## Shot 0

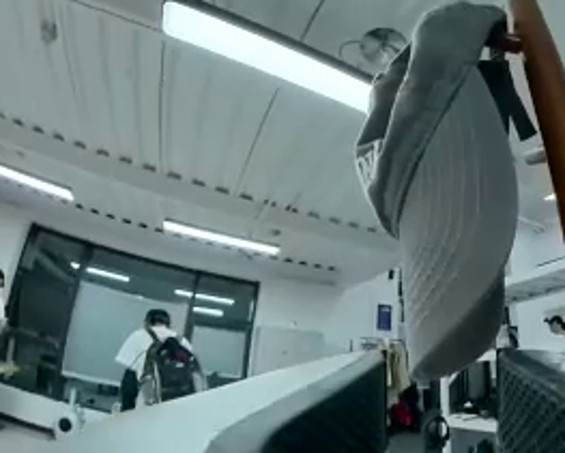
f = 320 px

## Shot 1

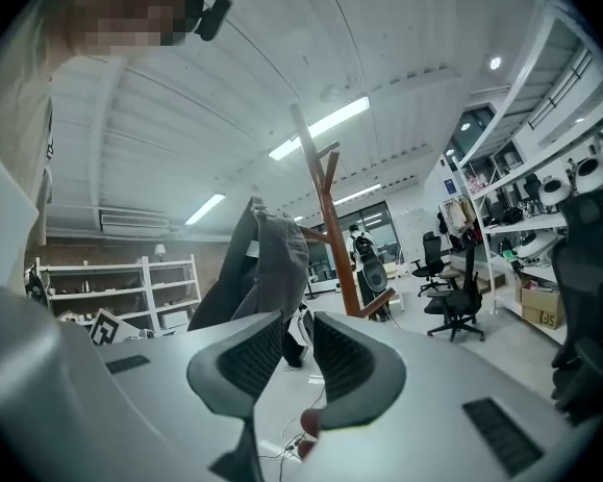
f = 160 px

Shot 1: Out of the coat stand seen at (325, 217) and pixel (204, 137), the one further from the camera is pixel (204, 137).
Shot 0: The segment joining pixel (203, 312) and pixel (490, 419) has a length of 4.28 meters.
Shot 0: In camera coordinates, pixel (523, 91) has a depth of 1.48 meters.
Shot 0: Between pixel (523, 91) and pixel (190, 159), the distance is 2.74 meters.
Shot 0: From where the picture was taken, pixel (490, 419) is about 1.54 meters away.
